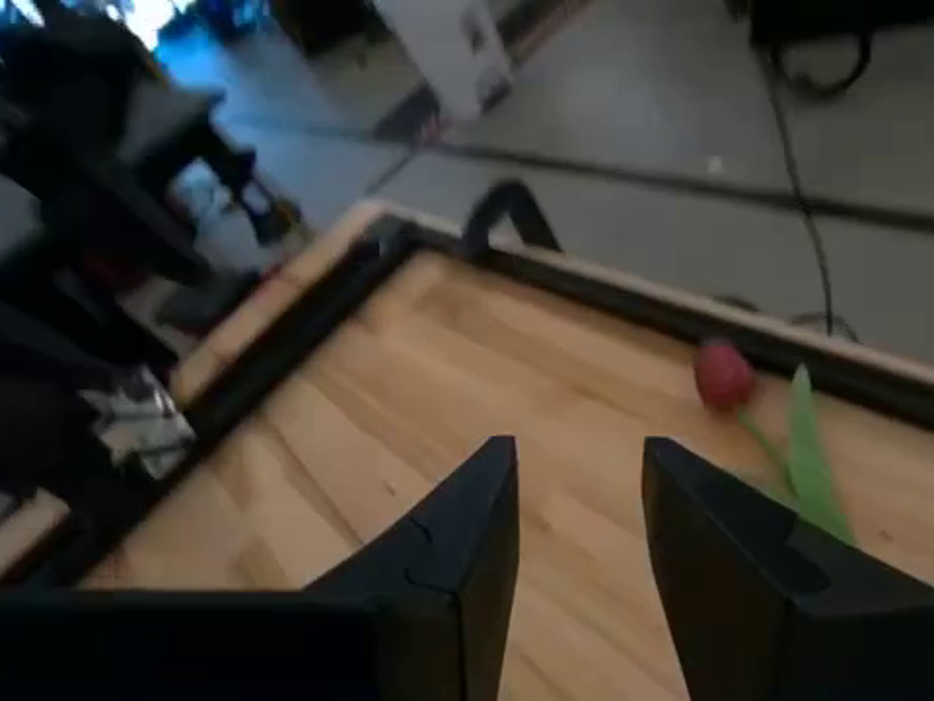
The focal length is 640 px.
- If the gripper were to line up with the bud at x=724, y=374, would it shift left or right?
= right
- Would the gripper still be short of the bud at x=724, y=374 after advancing 40 cm in the direction it points? Reply YES or NO.
= NO
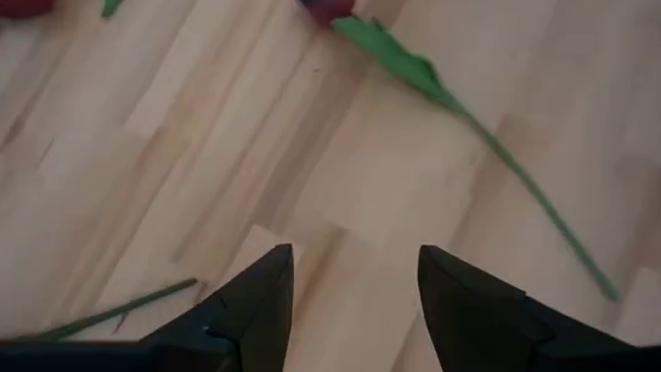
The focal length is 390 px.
- If the gripper were to line up with the leaf at x=396, y=56, would it shift left or right?
= right
- Would the gripper still be short of the leaf at x=396, y=56 after advancing 40 cm in the direction it points? Reply YES or NO.
= NO
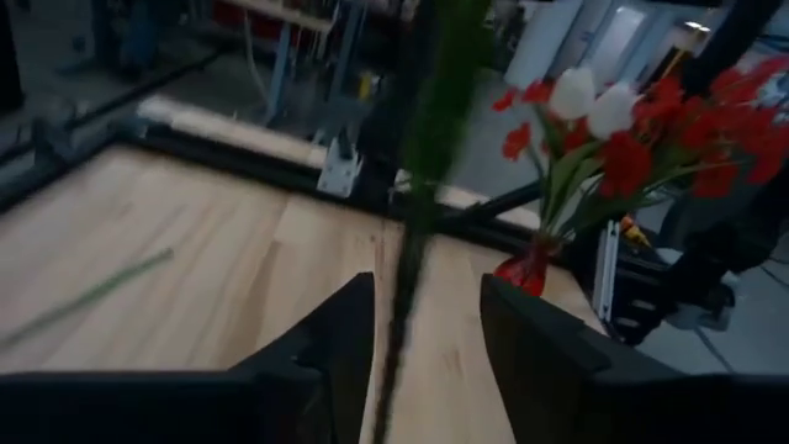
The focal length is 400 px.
- If the gripper were to line up with the red vase at x=528, y=267, would it shift left or right?
= right
- Would the gripper still be short of the red vase at x=528, y=267 after advancing 20 cm in the direction it points? Reply YES or NO.
= YES
